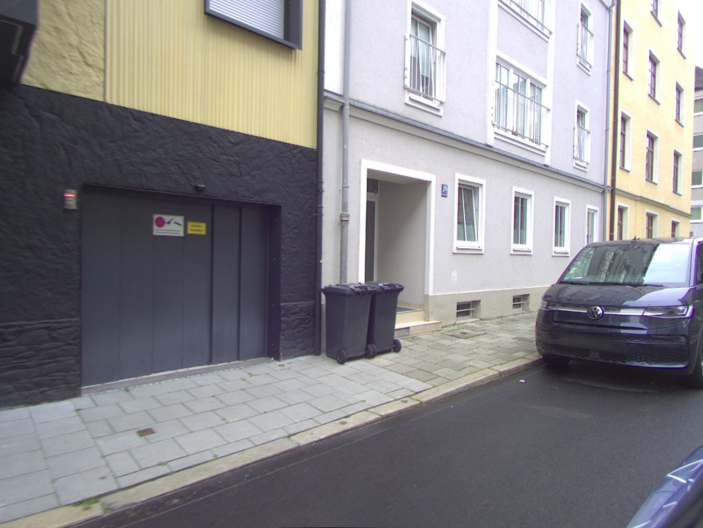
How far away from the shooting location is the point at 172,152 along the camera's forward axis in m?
5.03

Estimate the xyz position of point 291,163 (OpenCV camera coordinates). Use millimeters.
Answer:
(-870, -1384, 6222)

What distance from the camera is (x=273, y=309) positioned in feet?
20.8

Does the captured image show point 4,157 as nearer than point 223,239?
Yes

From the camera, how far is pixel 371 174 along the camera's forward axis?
322 inches

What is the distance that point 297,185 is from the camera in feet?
20.7

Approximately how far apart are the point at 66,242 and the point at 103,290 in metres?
0.75

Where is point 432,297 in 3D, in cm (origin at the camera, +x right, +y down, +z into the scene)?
(156, 62, 861)

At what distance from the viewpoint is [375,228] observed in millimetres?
9569

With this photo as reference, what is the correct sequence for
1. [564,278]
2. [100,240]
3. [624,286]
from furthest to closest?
1. [564,278]
2. [624,286]
3. [100,240]

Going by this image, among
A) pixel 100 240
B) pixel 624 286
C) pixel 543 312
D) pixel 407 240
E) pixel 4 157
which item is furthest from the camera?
pixel 407 240

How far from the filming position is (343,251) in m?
6.81

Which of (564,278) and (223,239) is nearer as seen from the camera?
(223,239)

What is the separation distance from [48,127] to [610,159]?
15.8m

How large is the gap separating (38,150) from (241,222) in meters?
2.54

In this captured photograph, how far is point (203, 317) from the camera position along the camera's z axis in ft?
19.1

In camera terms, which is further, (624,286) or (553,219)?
(553,219)

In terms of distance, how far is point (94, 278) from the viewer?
4.79 m

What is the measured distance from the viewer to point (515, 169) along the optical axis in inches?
424

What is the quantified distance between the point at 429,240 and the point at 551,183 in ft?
17.8

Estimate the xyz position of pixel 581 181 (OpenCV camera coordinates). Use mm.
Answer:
(6867, -2392, 13405)

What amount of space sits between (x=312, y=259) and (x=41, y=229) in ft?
11.4

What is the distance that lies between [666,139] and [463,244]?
16386 millimetres
